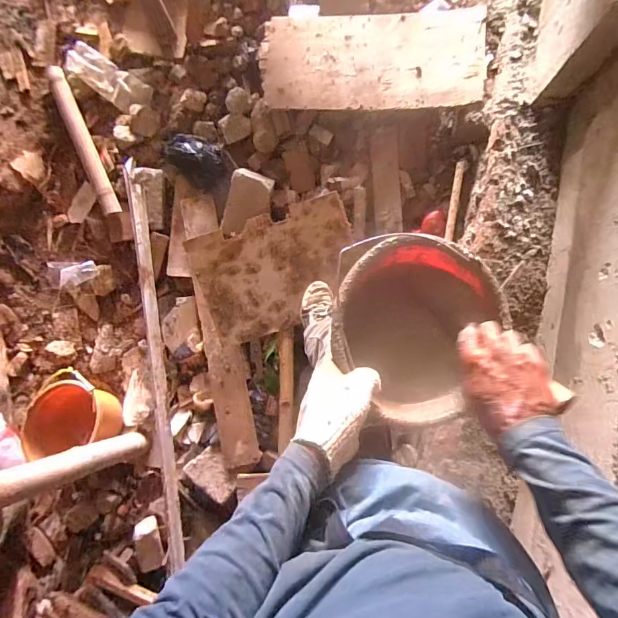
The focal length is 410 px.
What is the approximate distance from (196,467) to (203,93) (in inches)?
49.83

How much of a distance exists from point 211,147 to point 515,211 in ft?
3.189

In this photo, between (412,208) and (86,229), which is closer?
(412,208)

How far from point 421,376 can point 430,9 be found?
1.242 meters

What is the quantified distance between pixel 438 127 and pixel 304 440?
1.165 meters

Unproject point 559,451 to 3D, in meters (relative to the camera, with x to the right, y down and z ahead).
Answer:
(0.239, 0.137, 0.394)

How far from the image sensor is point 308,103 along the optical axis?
1.283m

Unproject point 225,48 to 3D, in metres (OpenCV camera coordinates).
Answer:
(-0.286, -0.895, 1.416)

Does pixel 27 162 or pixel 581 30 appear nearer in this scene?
pixel 581 30

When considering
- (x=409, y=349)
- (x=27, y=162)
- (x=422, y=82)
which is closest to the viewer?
(x=409, y=349)

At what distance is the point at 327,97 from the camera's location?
1272mm

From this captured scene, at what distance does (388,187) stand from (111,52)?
3.560 feet

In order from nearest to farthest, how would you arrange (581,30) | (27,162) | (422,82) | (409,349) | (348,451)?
(348,451) → (409,349) → (581,30) → (422,82) → (27,162)

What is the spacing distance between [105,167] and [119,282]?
40.3 centimetres

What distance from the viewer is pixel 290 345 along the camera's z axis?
4.316 feet

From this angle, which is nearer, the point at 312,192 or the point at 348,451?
the point at 348,451

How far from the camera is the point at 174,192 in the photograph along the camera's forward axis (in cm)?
148.6

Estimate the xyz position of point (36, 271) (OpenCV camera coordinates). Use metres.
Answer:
(-0.995, -0.137, 1.501)

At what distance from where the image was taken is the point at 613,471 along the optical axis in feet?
2.168

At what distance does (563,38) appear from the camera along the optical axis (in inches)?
37.69

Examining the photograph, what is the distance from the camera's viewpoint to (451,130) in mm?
1258

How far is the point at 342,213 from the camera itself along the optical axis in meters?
1.279

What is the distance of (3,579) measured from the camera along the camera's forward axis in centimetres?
151.8
